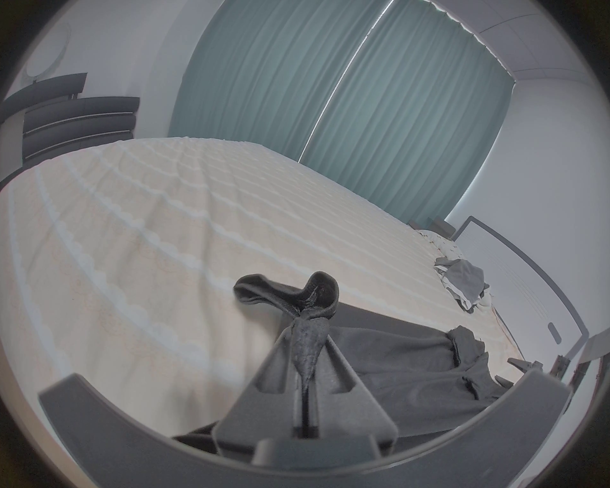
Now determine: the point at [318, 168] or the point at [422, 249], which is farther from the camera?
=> the point at [318, 168]
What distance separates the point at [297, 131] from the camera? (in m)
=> about 1.35 m
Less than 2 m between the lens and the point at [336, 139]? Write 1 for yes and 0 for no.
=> 1
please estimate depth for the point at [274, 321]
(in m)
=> about 0.15 m
